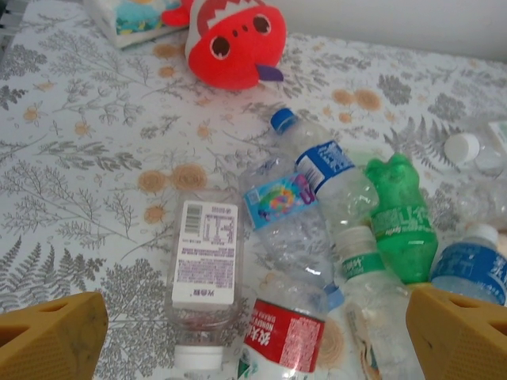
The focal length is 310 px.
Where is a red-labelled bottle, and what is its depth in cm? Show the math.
Pixel: (281, 341)
Opposite edges: (249, 324), (320, 340)
Size in the image = sqrt((320 - 249)^2 + (340 - 324)^2) = 73 px
Real size: about 5.8 cm
Distance = focal length * real size / size in the image = 310 * 5.8 / 73 = 24.6 cm
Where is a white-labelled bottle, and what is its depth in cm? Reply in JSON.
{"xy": [205, 264], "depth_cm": 27.8}
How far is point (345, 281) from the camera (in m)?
0.326
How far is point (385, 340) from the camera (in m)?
0.307
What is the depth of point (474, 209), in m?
0.381
